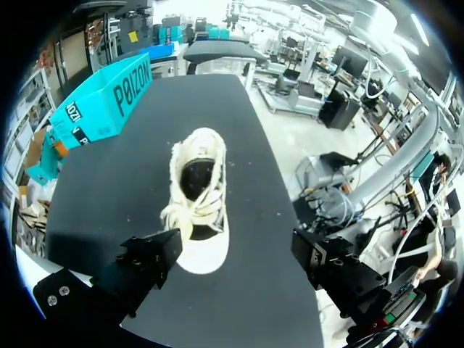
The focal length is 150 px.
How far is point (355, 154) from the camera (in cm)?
171.3
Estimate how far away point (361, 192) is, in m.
0.733
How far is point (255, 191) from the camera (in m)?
0.301
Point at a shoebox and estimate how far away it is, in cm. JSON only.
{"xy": [126, 83], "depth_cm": 32.2}
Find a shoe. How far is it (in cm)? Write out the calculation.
Position in the image: (196, 209)
Edges: (169, 202), (225, 200)
Size in pixels = √((225 − 169)² + (202 − 200)²) = 56 px
Physical size ≈ 7.4 cm
Depth = focal length × physical size / size in pixels = 150 × 7.4 / 56 = 19.8 cm
